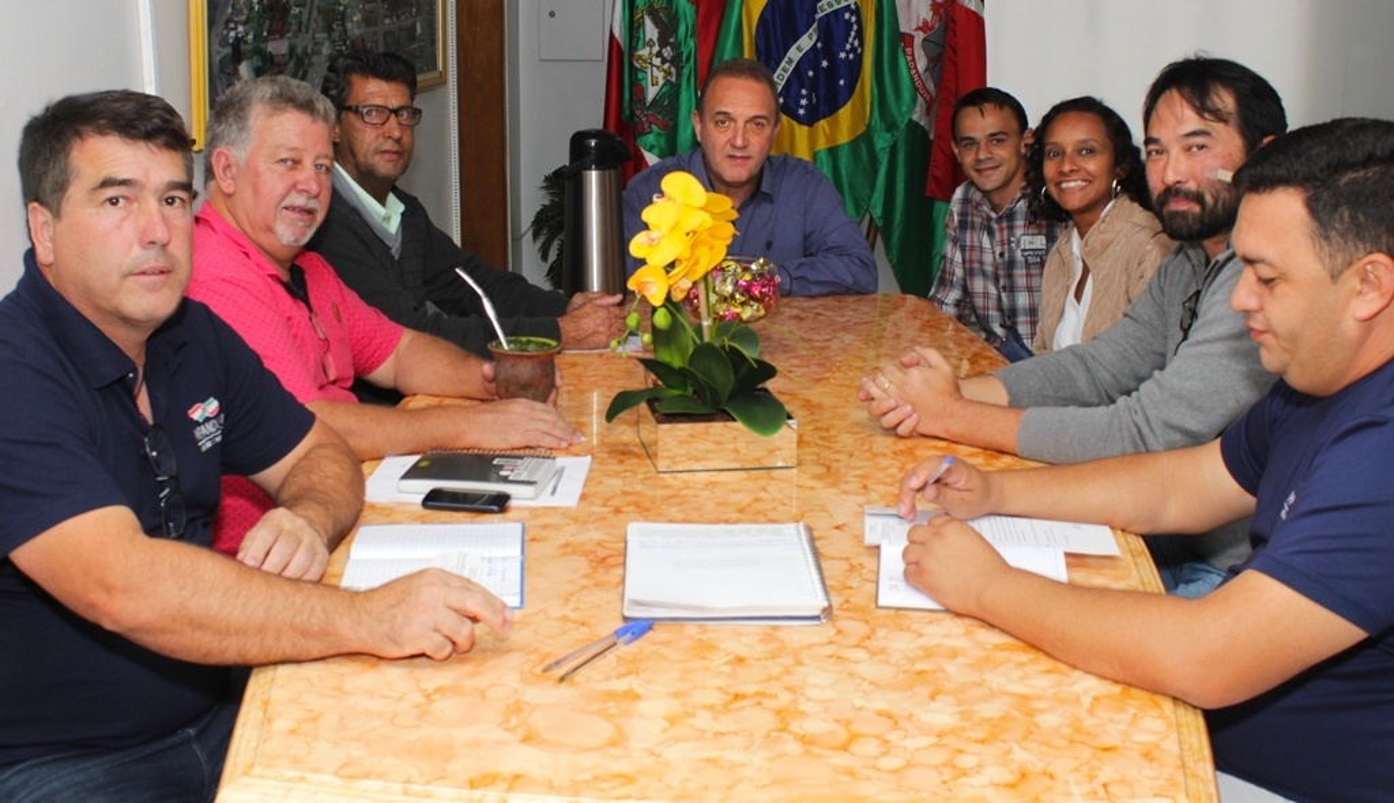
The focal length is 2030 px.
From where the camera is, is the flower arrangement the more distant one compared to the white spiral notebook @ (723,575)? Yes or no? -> yes
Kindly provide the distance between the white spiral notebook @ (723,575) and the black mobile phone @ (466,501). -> about 40cm
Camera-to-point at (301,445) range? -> about 265cm
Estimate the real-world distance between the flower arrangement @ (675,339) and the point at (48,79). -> about 96cm
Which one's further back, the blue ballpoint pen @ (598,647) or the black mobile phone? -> the black mobile phone
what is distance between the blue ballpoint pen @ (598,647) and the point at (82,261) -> about 76cm
